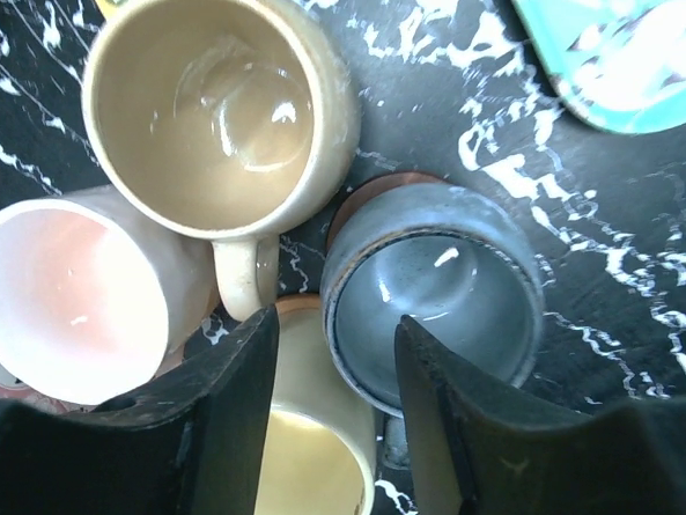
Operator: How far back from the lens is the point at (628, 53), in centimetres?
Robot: 21.5
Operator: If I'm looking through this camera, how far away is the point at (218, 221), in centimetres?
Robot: 18.1
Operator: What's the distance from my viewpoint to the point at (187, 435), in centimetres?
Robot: 6.7
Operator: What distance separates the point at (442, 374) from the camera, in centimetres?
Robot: 9.0
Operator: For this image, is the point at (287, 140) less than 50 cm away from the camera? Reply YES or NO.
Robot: YES.
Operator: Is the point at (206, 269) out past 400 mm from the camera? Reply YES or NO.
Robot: NO.
